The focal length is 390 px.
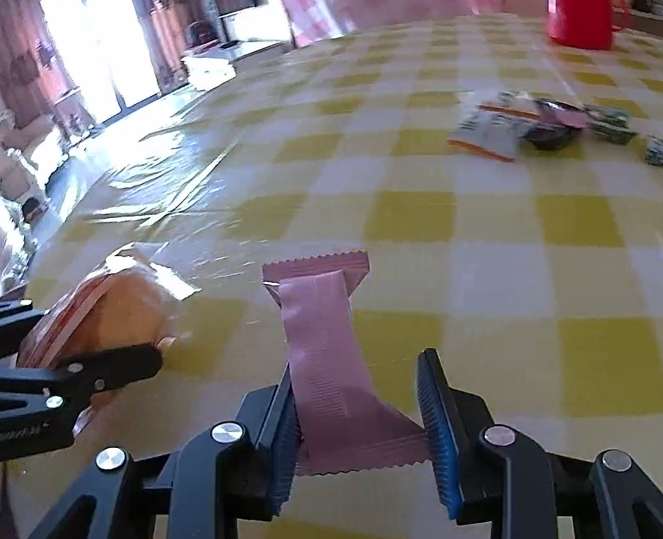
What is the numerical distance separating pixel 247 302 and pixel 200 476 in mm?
171

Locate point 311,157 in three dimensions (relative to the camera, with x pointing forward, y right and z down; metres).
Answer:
(0.353, -0.019, -0.104)

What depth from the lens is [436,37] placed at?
0.670 metres

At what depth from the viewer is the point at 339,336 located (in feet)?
0.355

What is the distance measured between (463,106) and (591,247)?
209 mm

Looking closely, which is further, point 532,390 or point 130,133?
point 130,133

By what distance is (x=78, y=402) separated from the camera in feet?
0.423

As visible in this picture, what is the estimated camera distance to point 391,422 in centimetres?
9.6

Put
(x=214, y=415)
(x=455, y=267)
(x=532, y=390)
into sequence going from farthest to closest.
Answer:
(x=455, y=267), (x=214, y=415), (x=532, y=390)

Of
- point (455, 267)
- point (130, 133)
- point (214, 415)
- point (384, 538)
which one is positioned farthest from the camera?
point (130, 133)

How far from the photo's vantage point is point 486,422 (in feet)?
0.269

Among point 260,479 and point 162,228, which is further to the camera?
point 162,228

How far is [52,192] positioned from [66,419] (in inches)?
163.25

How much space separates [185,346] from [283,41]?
10.575ft

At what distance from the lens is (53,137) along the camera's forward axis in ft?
11.464

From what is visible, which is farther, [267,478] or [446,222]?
[446,222]

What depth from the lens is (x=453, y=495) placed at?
6.6 cm

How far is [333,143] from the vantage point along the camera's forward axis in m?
0.367

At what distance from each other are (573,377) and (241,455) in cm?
14.7

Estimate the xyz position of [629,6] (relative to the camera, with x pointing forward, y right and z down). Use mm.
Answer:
(780, 956, -874)

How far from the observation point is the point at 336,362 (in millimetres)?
103

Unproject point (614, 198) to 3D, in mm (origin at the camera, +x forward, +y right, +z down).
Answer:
(225, 202, -51)

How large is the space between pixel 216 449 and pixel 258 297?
0.532 feet
